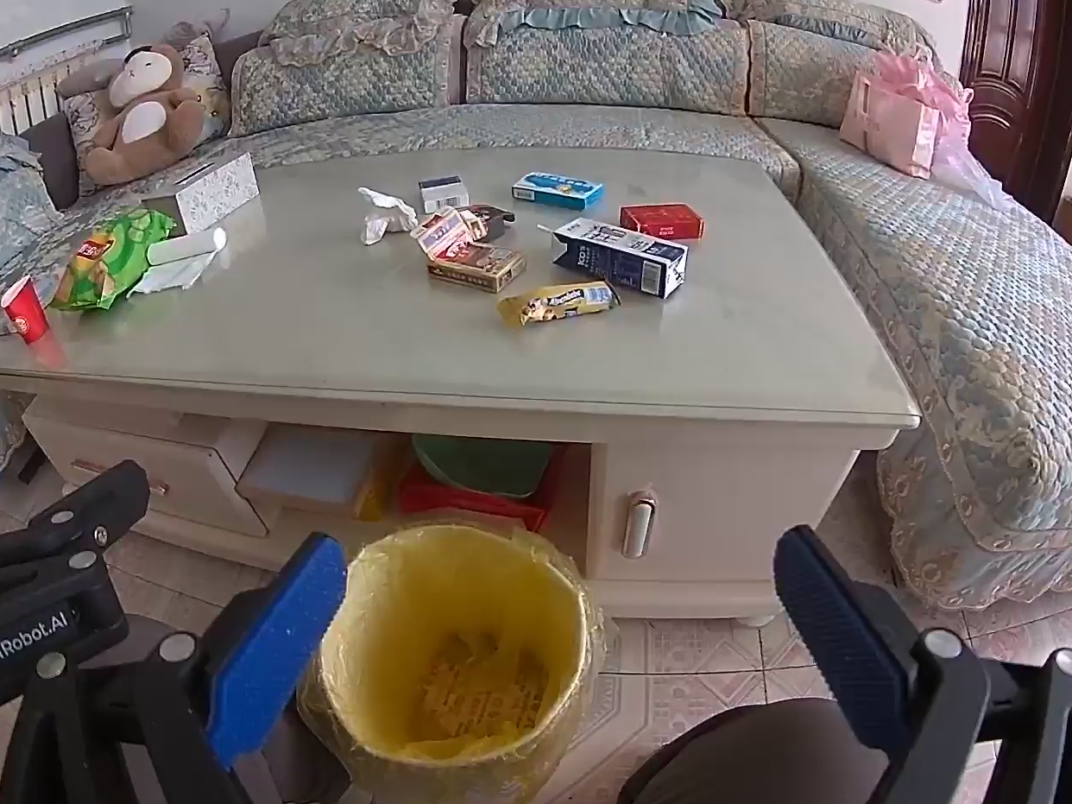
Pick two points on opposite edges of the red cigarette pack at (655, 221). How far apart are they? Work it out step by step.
True size ≈ 10.1 cm
Edge pixels: (619, 221), (703, 221)
Size in pixels = 703 − 619 = 84 px
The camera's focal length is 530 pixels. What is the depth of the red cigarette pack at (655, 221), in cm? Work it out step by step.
Distance from the camera = focal length × true size ÷ size in pixels = 530 × 10.1 ÷ 84 = 63.7 cm
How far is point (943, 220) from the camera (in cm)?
90.3
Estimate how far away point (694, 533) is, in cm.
56.5
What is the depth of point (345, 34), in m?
1.43
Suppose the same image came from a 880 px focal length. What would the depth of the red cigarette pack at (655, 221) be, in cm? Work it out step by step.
Distance from the camera = focal length × true size ÷ size in pixels = 880 × 10.1 ÷ 84 = 105.8 cm
